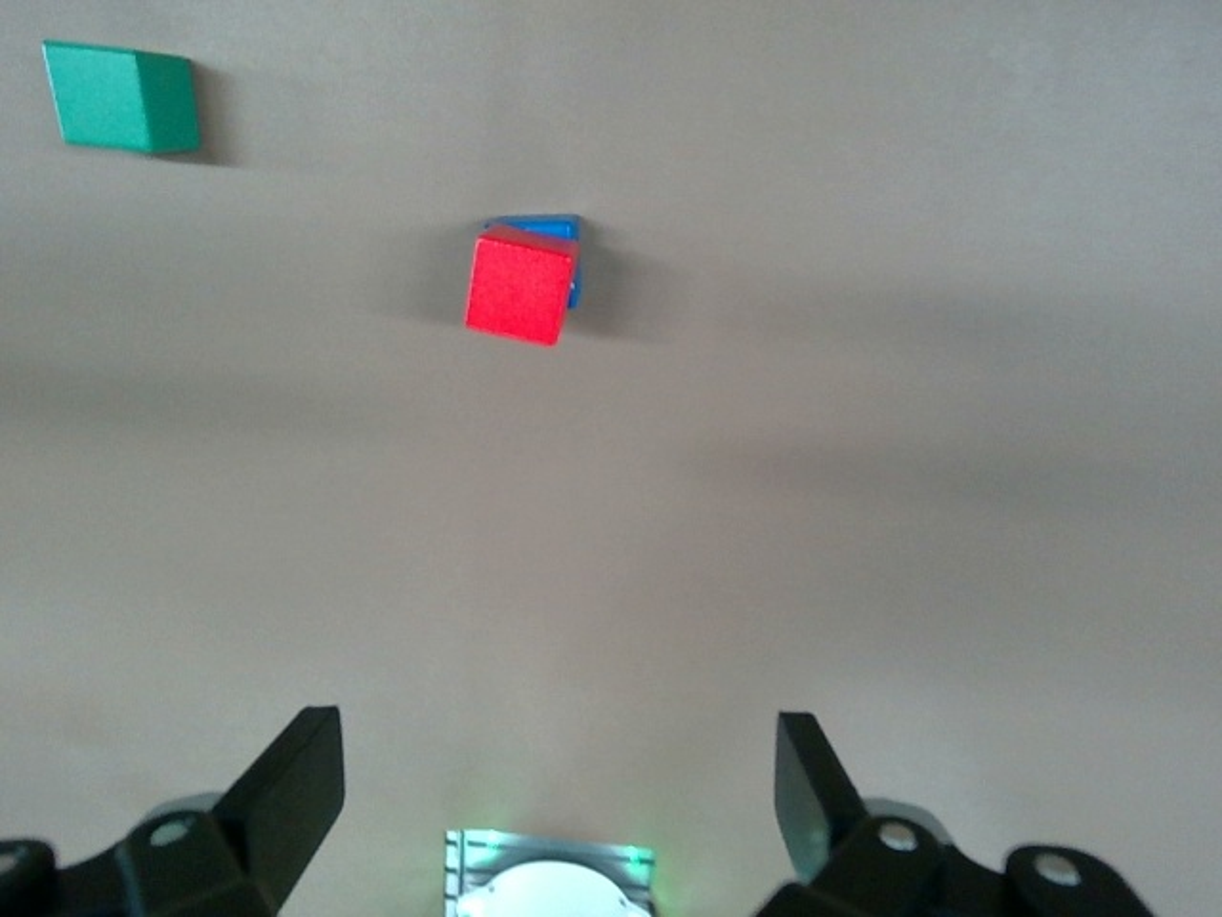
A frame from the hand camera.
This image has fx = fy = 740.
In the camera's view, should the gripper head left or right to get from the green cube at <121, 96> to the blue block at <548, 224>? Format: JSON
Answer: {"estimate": "right"}
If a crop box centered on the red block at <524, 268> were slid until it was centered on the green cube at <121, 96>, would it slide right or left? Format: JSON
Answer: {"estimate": "left"}
